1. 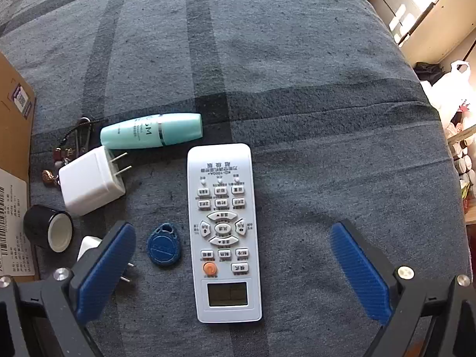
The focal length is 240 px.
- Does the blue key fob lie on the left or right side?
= left
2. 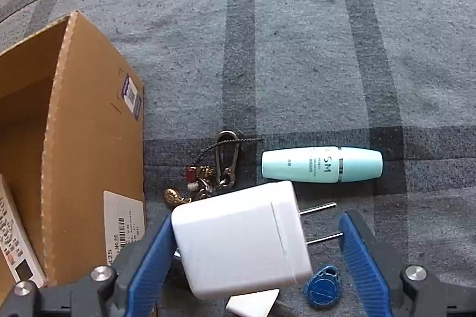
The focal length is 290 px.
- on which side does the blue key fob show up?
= right
